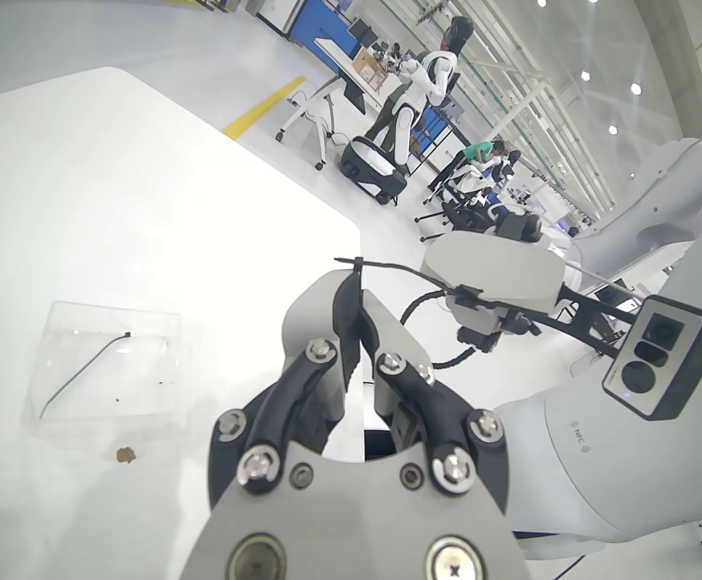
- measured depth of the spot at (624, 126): 3.936m.
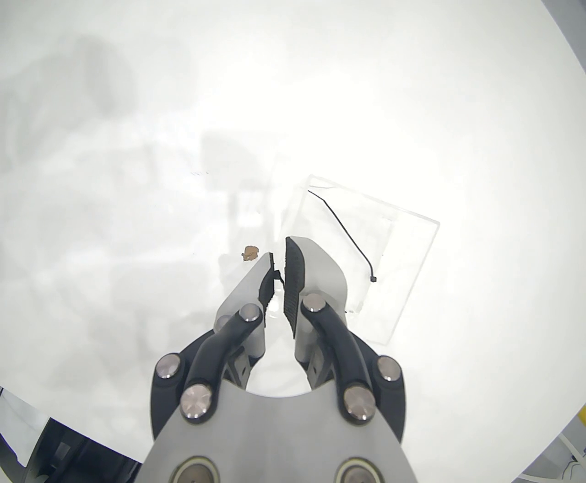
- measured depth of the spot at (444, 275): 0.207m.
